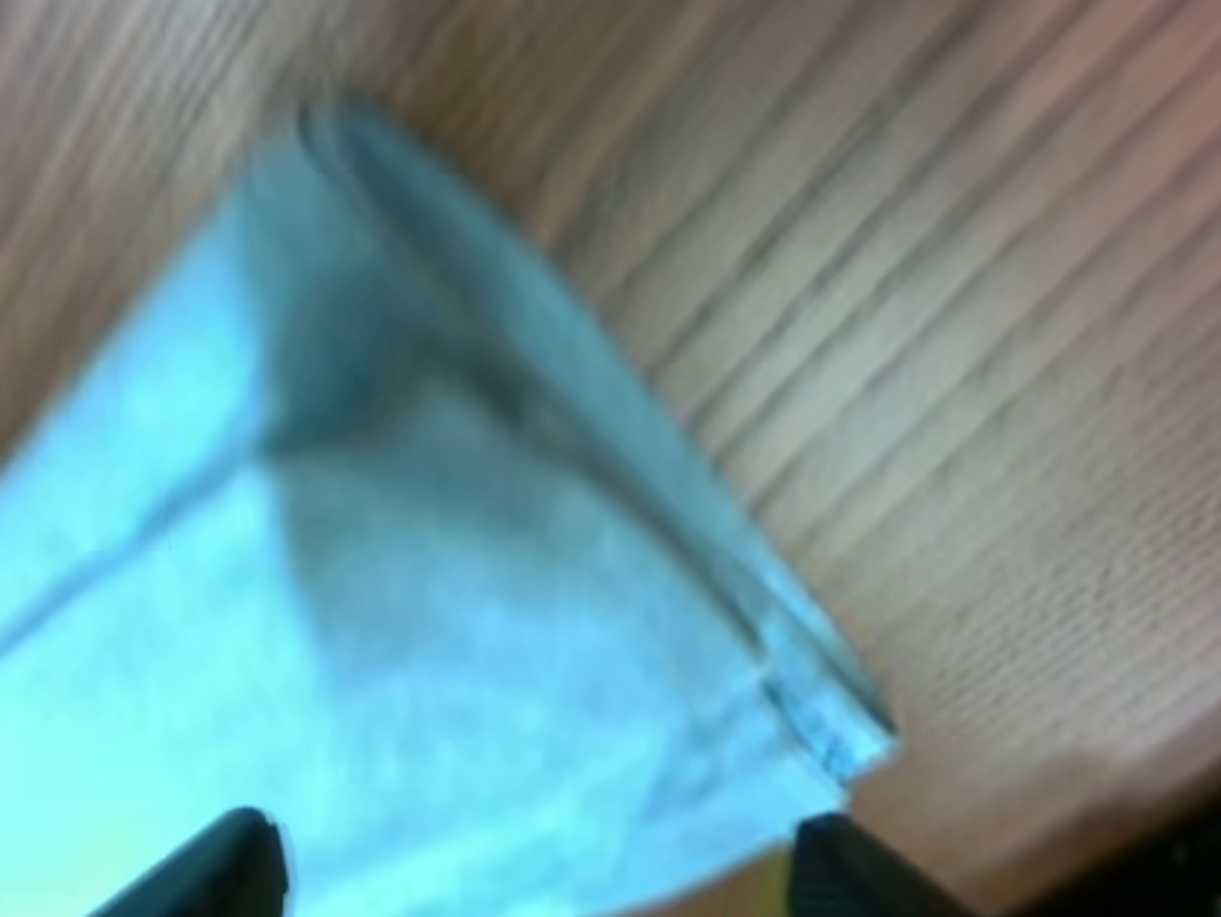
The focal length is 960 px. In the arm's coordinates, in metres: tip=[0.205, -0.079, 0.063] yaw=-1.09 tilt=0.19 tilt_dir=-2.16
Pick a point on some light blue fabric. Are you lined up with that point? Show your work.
Light blue fabric: pixel (355, 585)
Spot straight below the gripper: (495, 477)
Gap right in the image ≈ -0.025 m
Gap up in the image ≈ -0.021 m
Image right, in the arm's axes = (cos(yaw), sin(yaw)) = (cos(-1.09), sin(-1.09)) = (0.462, -0.887)
Image up, in the arm's axes = (-sin(yaw), cos(yaw)) = (0.887, 0.462)
Move = gap right * image right + gap up * image up = -0.025 * (0.462, -0.887) + (-0.021) * (0.887, 0.462) = (-0.030, 0.012) m
Target = tip + move = (0.205, -0.079) + (-0.030, 0.012) = (0.175, -0.067) m
Distance to move = sqrt((-0.030)^2 + 0.012^2) = 0.032 m
Lined up (within 0.02 m)? 0.032 >= 0.02, so no
